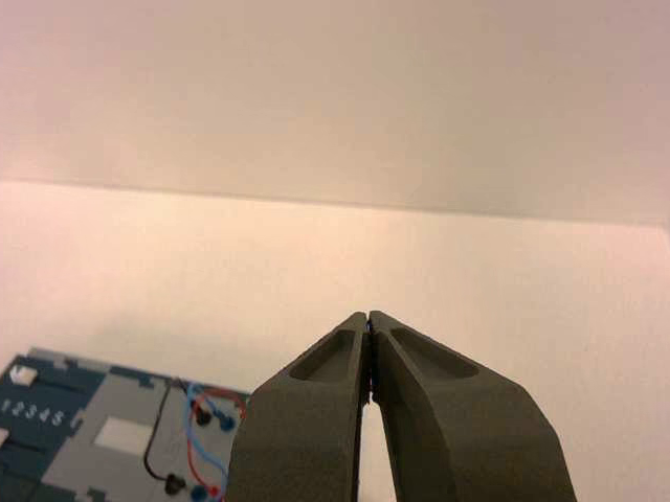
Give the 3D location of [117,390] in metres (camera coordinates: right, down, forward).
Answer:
(-0.202, 0.130, 0.415)

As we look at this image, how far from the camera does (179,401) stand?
404mm

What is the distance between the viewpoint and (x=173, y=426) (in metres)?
0.388

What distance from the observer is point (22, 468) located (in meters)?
0.371

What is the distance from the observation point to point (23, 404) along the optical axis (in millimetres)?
412

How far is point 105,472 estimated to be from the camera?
366mm

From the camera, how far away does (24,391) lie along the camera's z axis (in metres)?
0.420

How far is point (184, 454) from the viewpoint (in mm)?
372

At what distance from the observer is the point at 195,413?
0.394 metres

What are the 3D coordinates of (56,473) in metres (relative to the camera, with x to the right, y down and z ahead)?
(-0.230, 0.184, 0.367)

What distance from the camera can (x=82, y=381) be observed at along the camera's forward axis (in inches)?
16.66
